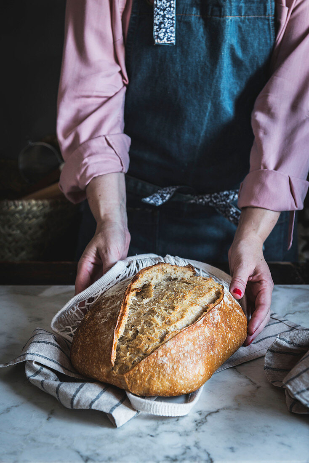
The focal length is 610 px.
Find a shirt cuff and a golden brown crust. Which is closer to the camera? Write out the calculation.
Shirt cuff: pixel (93, 163), depth ≈ 105.6 cm
Golden brown crust: pixel (169, 355), depth ≈ 78.3 cm
Compare the depths: 78.3 < 105.6
Closer to the camera: golden brown crust
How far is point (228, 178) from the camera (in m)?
1.198
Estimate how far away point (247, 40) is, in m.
1.082
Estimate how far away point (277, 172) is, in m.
1.007
